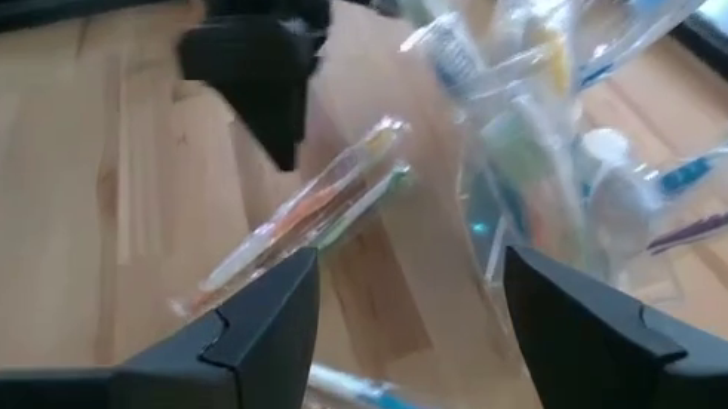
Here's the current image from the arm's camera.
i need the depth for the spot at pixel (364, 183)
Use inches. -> Close to 13.8 inches.
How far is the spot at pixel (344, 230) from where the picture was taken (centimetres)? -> Depth: 32.6 centimetres.
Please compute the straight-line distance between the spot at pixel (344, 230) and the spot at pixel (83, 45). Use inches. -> About 13.9 inches, straight-line.
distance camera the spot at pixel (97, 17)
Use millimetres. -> 504 millimetres.
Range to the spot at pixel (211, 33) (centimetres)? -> I'd say 19.7 centimetres.
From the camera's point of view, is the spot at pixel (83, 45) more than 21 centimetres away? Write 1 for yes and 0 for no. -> 1
